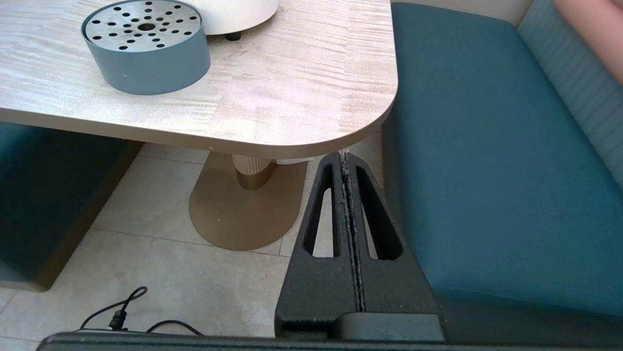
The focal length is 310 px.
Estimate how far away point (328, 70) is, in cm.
40.5
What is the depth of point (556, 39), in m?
0.997
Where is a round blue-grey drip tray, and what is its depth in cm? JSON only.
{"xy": [143, 35], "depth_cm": 32.5}
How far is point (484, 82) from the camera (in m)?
0.937
